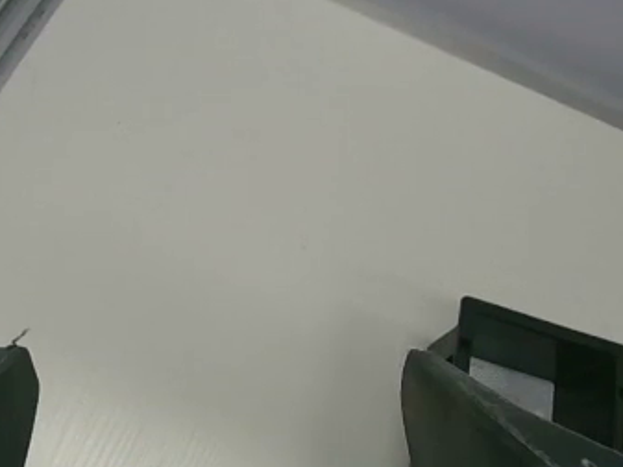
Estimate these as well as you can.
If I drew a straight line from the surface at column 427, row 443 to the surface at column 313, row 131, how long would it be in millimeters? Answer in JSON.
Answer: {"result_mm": 499}
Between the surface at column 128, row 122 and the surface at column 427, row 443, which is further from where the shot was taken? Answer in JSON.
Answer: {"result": "surface at column 128, row 122"}
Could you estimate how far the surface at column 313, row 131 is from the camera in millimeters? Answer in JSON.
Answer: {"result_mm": 610}
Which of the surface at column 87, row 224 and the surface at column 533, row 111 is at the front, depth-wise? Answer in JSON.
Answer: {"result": "surface at column 87, row 224"}
